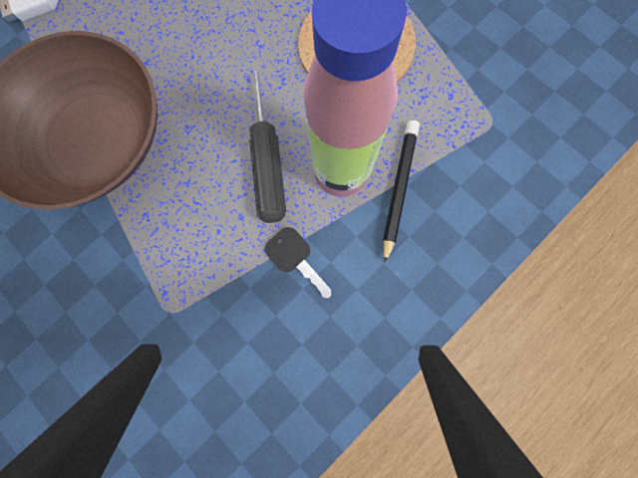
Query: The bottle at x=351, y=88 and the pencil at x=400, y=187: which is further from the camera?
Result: the pencil
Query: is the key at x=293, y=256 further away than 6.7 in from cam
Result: yep
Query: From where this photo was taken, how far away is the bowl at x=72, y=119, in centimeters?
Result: 23.4 cm
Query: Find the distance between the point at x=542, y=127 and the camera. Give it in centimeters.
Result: 22.7 cm
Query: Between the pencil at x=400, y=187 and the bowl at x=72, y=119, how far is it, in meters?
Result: 0.256 m
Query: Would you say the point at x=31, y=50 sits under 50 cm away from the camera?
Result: yep
